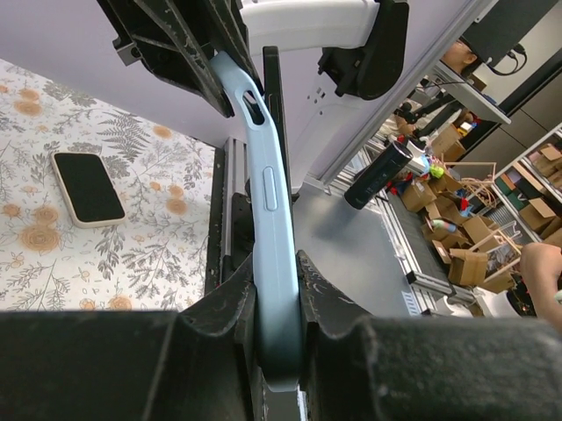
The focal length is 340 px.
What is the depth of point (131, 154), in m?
0.65
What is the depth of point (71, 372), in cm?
3.1
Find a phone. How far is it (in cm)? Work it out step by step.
Location: (94, 205)
Edges: (63, 197), (109, 179)
Apparent size = sqrt((109 - 63)^2 + (197 - 179)^2) = 49 px
True size: about 7.7 cm
Distance = focal length * true size / apparent size = 340 * 7.7 / 49 = 53.4 cm
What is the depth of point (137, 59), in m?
0.20
